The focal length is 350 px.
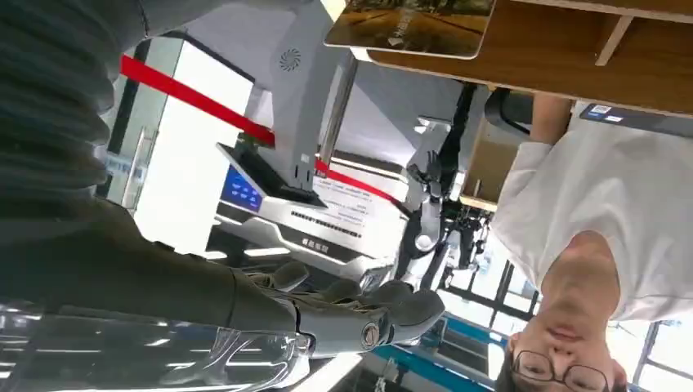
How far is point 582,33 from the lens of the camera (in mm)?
146

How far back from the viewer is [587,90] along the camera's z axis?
5.52 inches

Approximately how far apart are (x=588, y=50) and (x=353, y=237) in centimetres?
755.7

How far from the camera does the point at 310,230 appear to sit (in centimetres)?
810.2

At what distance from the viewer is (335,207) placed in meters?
7.830

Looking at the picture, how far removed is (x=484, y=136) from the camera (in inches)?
99.68

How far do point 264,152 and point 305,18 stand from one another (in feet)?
1.784

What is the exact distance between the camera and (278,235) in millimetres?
8400

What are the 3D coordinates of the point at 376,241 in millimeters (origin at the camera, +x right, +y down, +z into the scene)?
(620, 891, 7427)

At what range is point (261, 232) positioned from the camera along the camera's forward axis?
335.78 inches

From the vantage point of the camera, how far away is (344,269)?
771.0 centimetres

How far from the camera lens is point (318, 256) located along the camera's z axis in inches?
313.99

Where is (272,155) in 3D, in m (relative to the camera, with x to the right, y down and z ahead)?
(-0.289, -0.169, 1.383)

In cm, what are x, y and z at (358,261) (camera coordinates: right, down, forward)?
(24.9, 134.9, 759.1)
